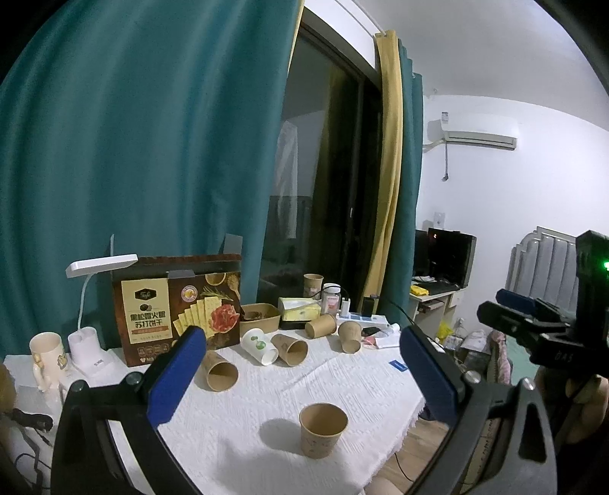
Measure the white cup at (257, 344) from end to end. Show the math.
Physical size ≈ 10.2 cm
Edge pixels: (245, 332), (274, 361)
Apparent size = √((274 - 245)² + (361 - 332)²) = 41 px
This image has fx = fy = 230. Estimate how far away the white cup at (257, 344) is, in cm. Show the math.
Distance = focal length · physical size / apparent size = 230 · 10.2 / 41 = 57.2 cm
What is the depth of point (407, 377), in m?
0.506
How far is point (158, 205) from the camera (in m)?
0.498
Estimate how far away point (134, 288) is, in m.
0.398
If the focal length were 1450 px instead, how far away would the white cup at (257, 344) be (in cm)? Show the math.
Distance = focal length · physical size / apparent size = 1450 · 10.2 / 41 = 360.7 cm
